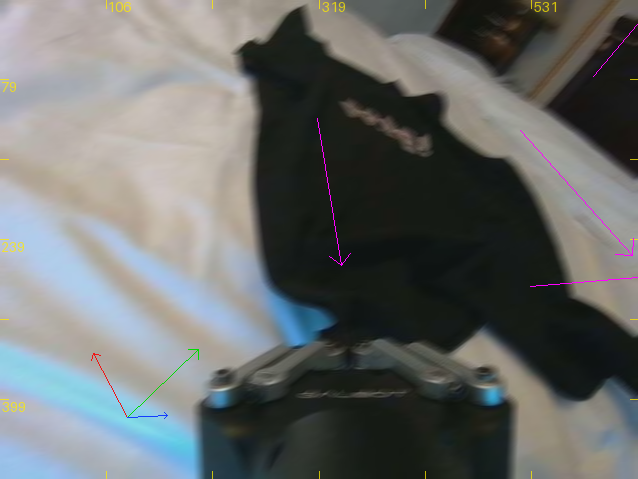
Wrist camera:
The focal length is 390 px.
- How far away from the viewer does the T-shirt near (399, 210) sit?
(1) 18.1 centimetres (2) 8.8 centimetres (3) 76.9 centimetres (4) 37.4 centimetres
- (4)
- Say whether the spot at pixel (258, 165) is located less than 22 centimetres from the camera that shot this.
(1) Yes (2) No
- (2)
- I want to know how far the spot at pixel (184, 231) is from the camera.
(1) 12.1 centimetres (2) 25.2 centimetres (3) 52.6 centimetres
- (2)
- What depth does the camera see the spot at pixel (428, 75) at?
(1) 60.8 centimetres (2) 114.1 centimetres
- (2)
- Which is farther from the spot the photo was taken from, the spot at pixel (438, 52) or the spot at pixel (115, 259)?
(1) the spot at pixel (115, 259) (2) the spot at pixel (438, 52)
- (2)
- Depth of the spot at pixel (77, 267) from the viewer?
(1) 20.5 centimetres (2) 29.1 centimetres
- (1)
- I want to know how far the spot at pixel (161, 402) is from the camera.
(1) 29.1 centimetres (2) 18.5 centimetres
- (2)
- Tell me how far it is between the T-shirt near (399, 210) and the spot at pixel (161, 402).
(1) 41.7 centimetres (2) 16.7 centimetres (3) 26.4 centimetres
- (3)
